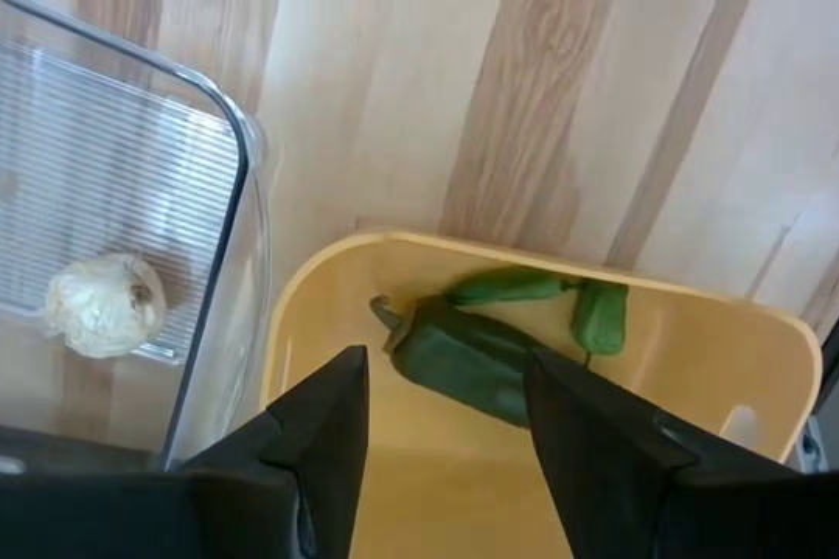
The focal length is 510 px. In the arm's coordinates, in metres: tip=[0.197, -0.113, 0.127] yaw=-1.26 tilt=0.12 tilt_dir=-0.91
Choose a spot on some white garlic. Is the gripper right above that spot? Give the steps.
White garlic: pixel (104, 303)
Spot straight below the gripper: (392, 240)
Gap right in the image ~ -0.116 m
Gap up in the image ~ -0.014 m
Image right, in the arm's axes = (cos(yaw), sin(yaw)) = (cos(-1.26), sin(-1.26)) = (0.306, -0.952)
Image up, in the arm's axes = (-sin(yaw), cos(yaw)) = (0.952, 0.306)
Move = gap right * image right + gap up * image up = -0.116 * (0.306, -0.952) + (-0.014) * (0.952, 0.306) = (-0.049, 0.106) m
Target = tip + move = (0.197, -0.113) + (-0.049, 0.106) = (0.148, -0.007) m
Length of the move = sqrt((-0.049)**2 + 0.106**2) = 0.117 m
Lined up (within 0.02 m)? 0.117 >= 0.02, so no
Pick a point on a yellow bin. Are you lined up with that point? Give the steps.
Yellow bin: pixel (676, 317)
Spot straight below the gripper: (392, 240)
Gap right in the image ~ 0.141 m
Gap up in the image ~ -0.040 m
Image right, in the arm's axes = (cos(yaw), sin(yaw)) = (cos(-1.26), sin(-1.26)) = (0.306, -0.952)
Image up, in the arm's axes = (-sin(yaw), cos(yaw)) = (0.952, 0.306)
Move = gap right * image right + gap up * image up = 0.141 * (0.306, -0.952) + (-0.040) * (0.952, 0.306) = (0.005, -0.146) m
Target = tip + move = (0.197, -0.113) + (0.005, -0.146) = (0.202, -0.259) m
Length of the move = sqrt(0.005**2 + (-0.146)**2) = 0.146 m
Lined up (within 0.02 m)? 0.146 >= 0.02, so no
